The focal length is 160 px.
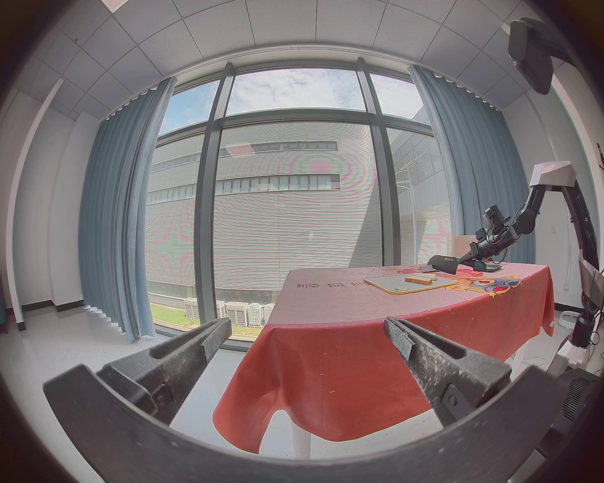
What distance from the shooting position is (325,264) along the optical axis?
126.0cm

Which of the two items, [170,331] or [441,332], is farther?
[170,331]

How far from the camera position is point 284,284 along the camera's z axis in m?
0.508

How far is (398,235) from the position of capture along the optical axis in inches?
42.71

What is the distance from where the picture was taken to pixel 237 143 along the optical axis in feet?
4.140

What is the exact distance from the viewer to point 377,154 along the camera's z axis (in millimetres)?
1220

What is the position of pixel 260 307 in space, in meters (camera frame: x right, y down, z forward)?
(-0.343, 0.542, 1.265)

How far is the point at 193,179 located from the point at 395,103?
2079 millimetres

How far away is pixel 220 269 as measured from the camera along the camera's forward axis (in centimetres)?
127.0

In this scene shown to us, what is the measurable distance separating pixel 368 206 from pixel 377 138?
613 millimetres

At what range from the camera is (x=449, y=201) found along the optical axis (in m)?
1.069

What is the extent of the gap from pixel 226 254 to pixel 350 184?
1.166 m

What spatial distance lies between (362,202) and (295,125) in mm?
879

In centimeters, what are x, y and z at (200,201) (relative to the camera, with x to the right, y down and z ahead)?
(-77.8, -30.7, 111.3)

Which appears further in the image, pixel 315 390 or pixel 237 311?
pixel 237 311

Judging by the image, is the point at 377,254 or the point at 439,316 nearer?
the point at 439,316

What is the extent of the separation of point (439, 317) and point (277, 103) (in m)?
1.827

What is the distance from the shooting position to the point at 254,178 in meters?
1.266

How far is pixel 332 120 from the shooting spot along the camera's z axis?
1242 millimetres

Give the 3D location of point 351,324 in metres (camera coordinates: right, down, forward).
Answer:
(0.076, 0.128, 0.230)

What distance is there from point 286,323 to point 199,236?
1.155m
